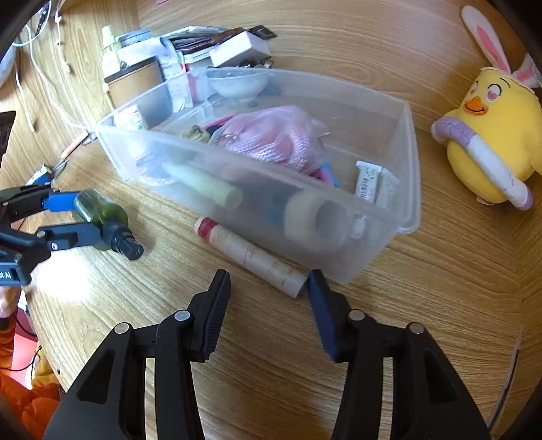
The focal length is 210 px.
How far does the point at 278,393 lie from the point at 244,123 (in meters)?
0.199

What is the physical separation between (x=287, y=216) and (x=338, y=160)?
13.1cm

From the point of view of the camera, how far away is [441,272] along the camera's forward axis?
0.119 metres

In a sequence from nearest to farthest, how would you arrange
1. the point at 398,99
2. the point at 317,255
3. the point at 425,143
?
the point at 317,255
the point at 398,99
the point at 425,143

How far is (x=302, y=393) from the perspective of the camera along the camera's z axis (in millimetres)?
86

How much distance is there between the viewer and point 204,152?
0.088m

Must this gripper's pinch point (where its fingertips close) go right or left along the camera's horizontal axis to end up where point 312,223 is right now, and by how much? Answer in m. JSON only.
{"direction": "right", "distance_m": 0.019}

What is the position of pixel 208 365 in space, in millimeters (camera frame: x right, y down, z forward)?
(-34, 80, 97)

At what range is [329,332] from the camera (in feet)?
0.232

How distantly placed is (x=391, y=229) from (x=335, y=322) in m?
0.041

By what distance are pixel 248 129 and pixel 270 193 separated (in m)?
0.095

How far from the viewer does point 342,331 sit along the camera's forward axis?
68mm

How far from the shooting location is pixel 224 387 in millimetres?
89

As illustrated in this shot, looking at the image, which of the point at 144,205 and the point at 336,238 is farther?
the point at 144,205

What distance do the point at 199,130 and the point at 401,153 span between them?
6.34 inches

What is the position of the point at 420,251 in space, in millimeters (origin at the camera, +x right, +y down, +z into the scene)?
(121, 21, 131)

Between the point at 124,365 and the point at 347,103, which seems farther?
the point at 347,103

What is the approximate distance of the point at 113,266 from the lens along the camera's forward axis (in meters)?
0.135

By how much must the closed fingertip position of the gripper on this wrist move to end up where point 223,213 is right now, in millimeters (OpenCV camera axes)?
(-29, -44, 3)

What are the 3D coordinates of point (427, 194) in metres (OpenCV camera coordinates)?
(0.164, -0.031, 0.166)

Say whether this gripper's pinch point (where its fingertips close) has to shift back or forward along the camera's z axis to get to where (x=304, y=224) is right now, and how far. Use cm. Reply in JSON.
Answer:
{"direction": "back", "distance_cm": 3.5}

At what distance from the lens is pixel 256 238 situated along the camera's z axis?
13.4 cm

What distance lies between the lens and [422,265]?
124mm

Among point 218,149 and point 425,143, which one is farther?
point 425,143

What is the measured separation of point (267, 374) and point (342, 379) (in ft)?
0.142

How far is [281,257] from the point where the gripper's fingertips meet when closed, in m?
0.019

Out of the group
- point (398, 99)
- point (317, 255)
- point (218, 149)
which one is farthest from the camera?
point (398, 99)
